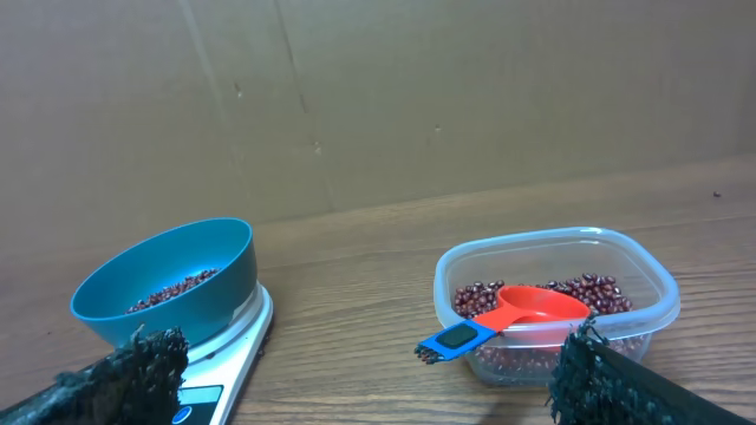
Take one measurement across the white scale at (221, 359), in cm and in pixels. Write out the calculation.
Physical span ~ 4.9 cm
Opposite edges: (201, 345), (248, 369)
Span in pixels = sqrt((248 - 201)**2 + (369 - 345)**2) = 53 px
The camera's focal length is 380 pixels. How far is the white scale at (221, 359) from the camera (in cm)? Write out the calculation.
Distance from the camera = focal length * physical span / span in pixels = 380 * 4.9 / 53 = 35.1 cm
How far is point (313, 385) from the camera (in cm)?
32.9
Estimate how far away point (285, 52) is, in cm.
56.0
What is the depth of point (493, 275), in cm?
34.6
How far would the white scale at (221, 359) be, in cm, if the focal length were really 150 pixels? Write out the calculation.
Distance from the camera = focal length * physical span / span in pixels = 150 * 4.9 / 53 = 13.9 cm
